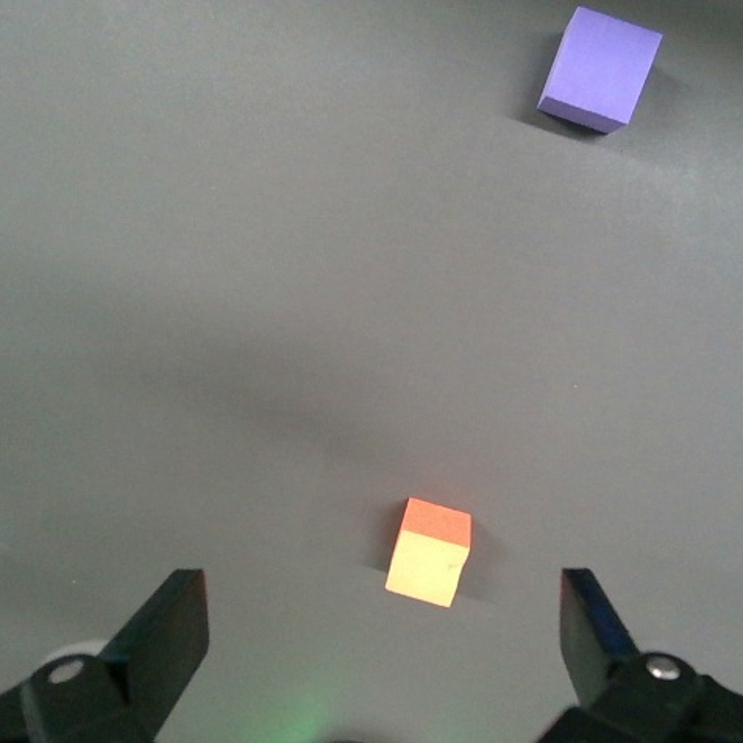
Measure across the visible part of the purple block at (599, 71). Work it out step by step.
Real size ≈ 6.5 cm
Edges: (556, 56), (644, 88)
Apparent size = √((644 − 556)² + (88 − 56)²) = 94 px
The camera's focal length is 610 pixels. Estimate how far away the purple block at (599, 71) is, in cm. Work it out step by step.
Depth = focal length × real size / apparent size = 610 × 6.5 / 94 = 42.2 cm
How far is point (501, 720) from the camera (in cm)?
62.0
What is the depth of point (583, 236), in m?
0.50
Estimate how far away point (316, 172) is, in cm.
50.1
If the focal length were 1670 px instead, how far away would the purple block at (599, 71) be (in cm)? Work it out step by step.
Depth = focal length × real size / apparent size = 1670 × 6.5 / 94 = 115.5 cm
